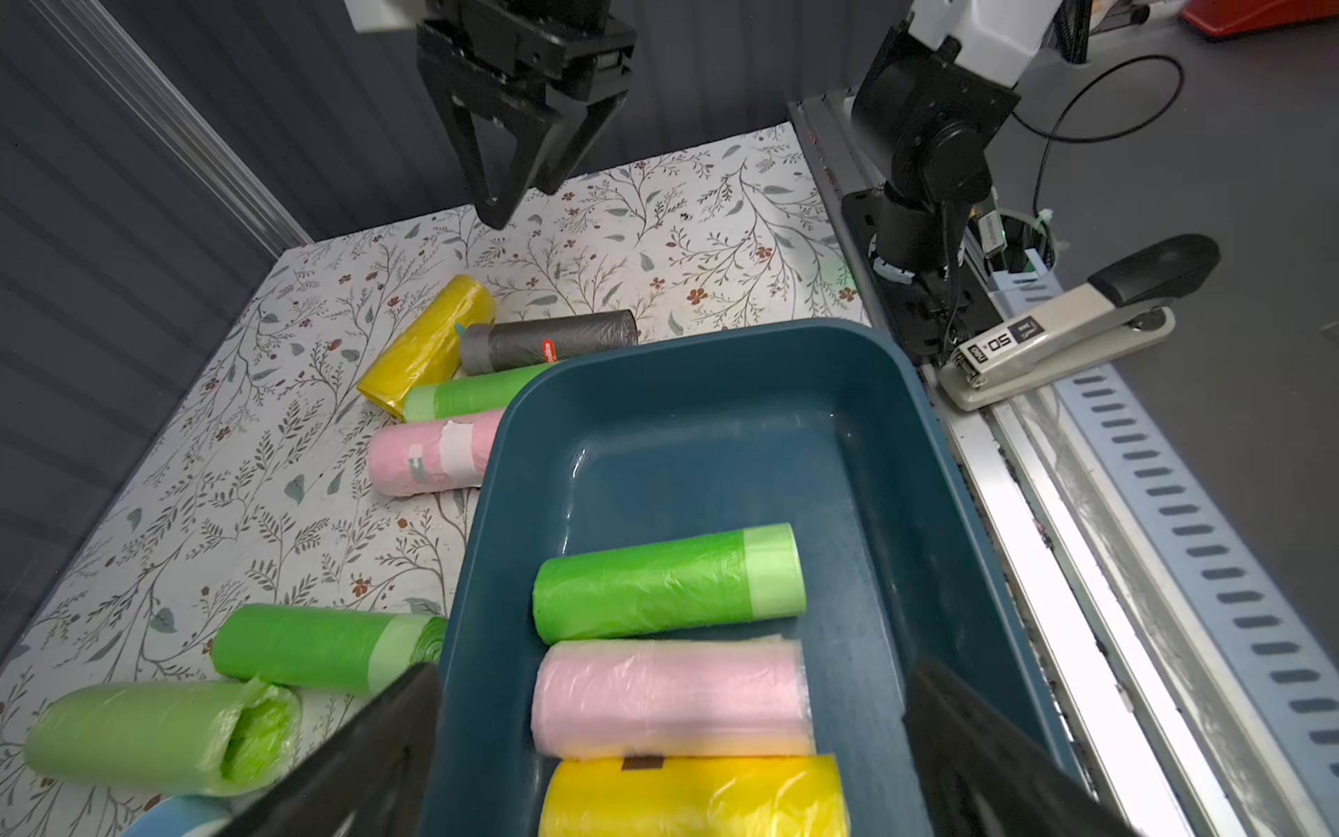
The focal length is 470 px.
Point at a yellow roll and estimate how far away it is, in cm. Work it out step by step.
Location: (420, 358)
Opposite edges: (378, 405), (487, 291)
Span in pixels = √((487 - 378)² + (405 - 291)²) = 158 px
True span ≈ 13.2 cm
Distance = focal length · true span / span in pixels = 470 · 13.2 / 158 = 39.3 cm
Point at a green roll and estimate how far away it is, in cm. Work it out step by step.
Location: (713, 579)
Opposite edges: (533, 604), (800, 567)
Span in pixels = √((800 - 533)² + (604 - 567)²) = 270 px
True span ≈ 14.2 cm
Distance = focal length · true span / span in pixels = 470 · 14.2 / 270 = 24.7 cm
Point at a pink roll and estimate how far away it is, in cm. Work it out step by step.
Location: (625, 695)
Opposite edges: (533, 700), (808, 696)
Span in pixels = √((808 - 533)² + (700 - 696)²) = 275 px
True span ≈ 12.5 cm
Distance = focal length · true span / span in pixels = 470 · 12.5 / 275 = 21.4 cm
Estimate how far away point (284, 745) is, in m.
0.282
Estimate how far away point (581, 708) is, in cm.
21.5
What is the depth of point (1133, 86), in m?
0.456
